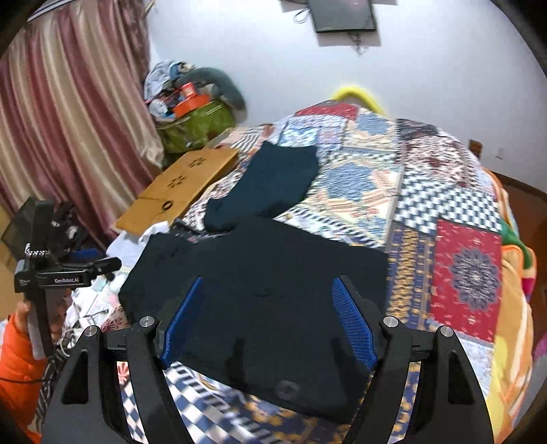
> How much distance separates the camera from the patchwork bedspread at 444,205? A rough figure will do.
About 12 inches
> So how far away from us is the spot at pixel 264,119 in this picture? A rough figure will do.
About 63 inches
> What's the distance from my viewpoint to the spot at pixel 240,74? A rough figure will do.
About 53 inches
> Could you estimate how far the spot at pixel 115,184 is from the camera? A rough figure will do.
About 50 inches
